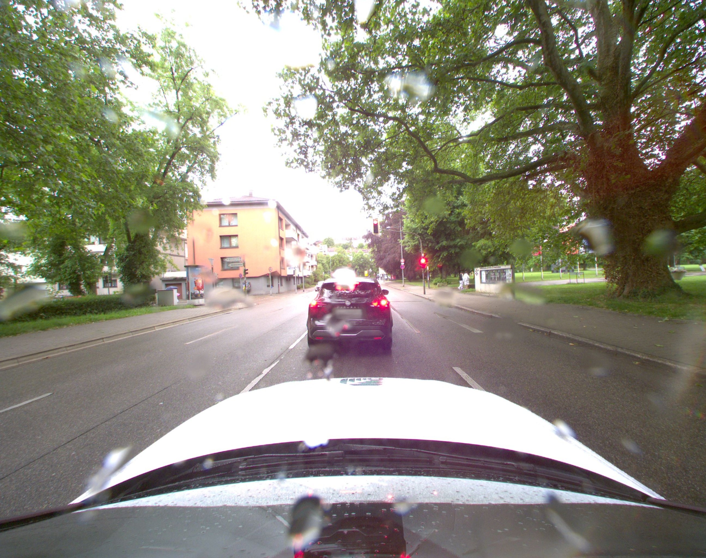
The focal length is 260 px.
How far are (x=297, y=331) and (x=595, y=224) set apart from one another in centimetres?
1052

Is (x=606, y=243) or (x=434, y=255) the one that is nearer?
(x=606, y=243)

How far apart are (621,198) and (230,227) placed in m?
35.5

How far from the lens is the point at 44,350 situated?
6761 mm

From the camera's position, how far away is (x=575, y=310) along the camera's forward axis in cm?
917

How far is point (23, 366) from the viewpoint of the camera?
604 centimetres

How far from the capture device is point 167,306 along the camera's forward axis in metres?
17.0

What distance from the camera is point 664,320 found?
265 inches

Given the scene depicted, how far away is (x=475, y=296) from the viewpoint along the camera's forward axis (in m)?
17.0

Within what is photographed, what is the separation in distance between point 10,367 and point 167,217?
10564 millimetres

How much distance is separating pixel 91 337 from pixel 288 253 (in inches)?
1249

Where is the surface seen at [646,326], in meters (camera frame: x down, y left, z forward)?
(1.16, -6.95, 6.36)

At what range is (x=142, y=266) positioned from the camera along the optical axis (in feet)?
56.7

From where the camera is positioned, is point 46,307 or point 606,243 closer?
point 606,243

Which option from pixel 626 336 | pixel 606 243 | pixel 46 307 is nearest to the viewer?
pixel 626 336

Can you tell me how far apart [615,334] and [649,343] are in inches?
32.7

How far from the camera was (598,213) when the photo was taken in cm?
911

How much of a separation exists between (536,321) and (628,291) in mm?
4778

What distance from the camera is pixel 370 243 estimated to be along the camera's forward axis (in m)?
65.9

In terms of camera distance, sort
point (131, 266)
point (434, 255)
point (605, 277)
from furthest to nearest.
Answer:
point (434, 255) → point (131, 266) → point (605, 277)

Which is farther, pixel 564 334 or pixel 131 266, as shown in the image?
pixel 131 266

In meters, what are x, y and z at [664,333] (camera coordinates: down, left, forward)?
(1.17, -6.50, 5.60)

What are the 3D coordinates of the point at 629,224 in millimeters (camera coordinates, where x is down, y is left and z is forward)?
(-1749, -9172, 8938)
